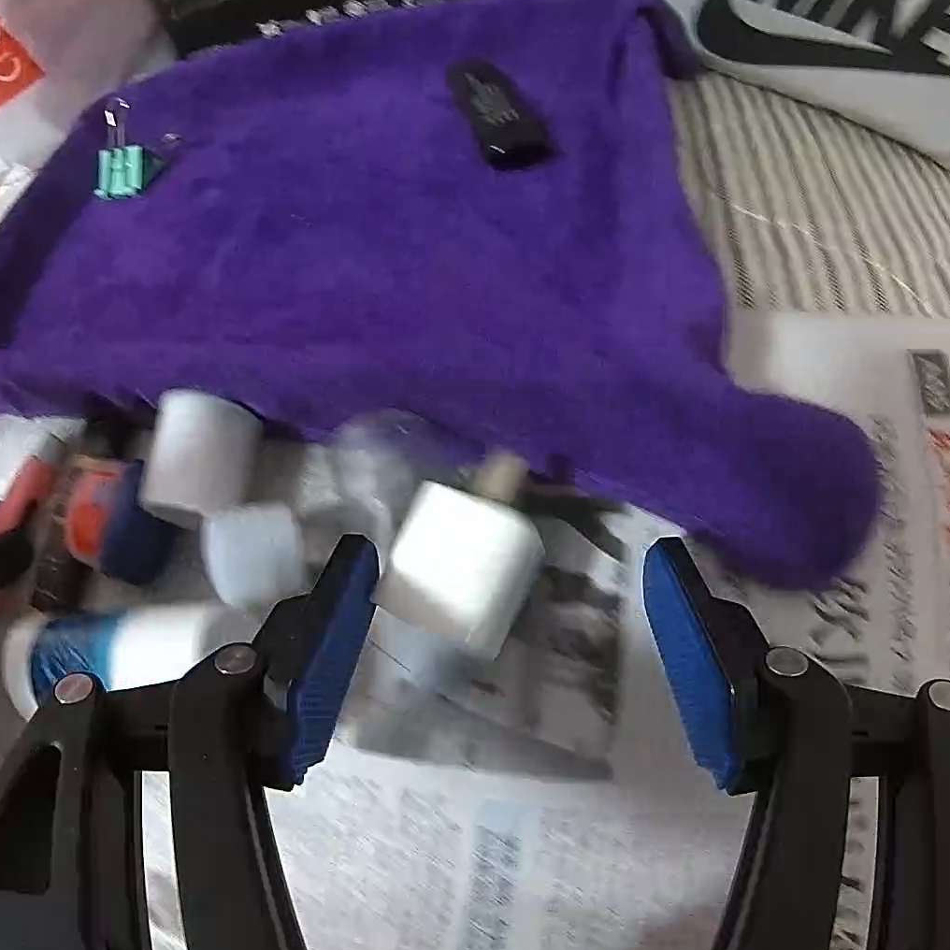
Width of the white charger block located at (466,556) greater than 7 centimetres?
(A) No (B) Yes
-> (A)
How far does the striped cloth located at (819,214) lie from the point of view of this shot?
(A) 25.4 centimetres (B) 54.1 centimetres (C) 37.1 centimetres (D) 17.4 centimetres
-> (D)
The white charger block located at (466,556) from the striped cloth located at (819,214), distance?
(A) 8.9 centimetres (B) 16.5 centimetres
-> (B)
